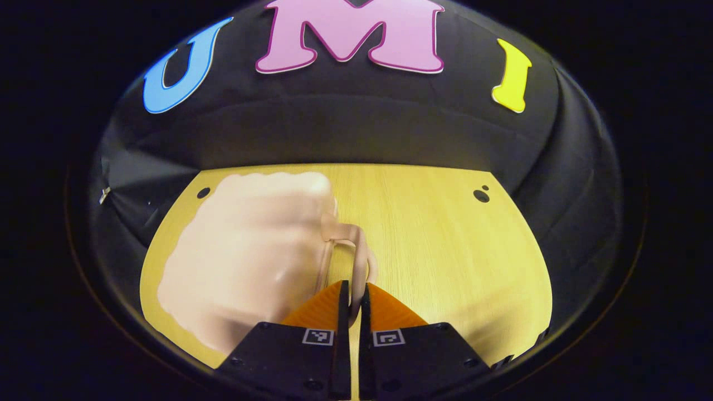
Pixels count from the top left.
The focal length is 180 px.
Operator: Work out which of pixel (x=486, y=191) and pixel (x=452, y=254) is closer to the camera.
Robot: pixel (x=452, y=254)
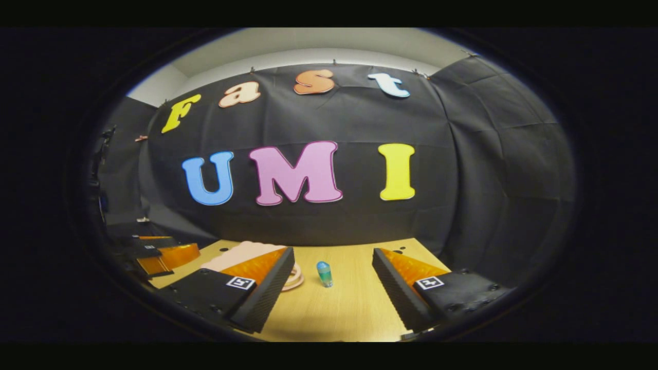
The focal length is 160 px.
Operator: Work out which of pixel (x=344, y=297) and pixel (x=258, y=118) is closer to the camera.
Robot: pixel (x=344, y=297)
